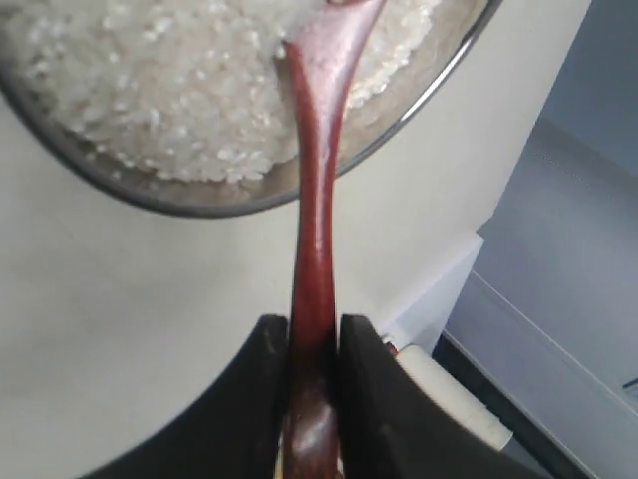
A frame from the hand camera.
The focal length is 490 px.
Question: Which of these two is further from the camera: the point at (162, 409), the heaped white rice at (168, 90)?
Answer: point at (162, 409)

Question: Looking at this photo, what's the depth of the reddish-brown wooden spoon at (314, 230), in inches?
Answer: 4.1

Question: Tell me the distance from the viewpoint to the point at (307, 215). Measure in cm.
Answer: 10.4

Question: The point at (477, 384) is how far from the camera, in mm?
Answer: 1995

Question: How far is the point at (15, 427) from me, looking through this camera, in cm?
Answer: 22.9

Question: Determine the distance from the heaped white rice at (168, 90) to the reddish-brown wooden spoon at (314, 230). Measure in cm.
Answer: 4.0

